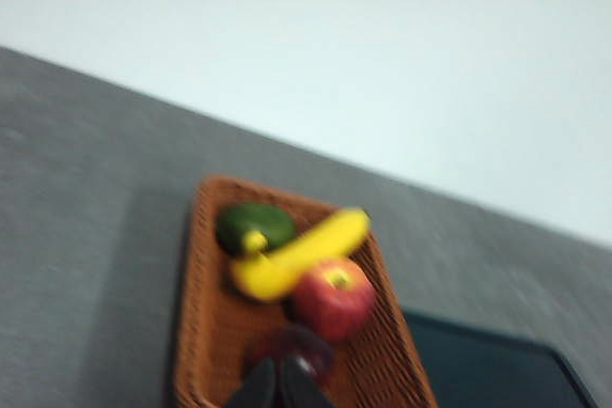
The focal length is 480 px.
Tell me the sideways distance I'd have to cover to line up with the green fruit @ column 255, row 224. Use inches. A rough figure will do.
Left: 1 in.
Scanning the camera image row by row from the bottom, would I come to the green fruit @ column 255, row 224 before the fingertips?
No.
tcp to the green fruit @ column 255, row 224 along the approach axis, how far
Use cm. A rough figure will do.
34 cm.
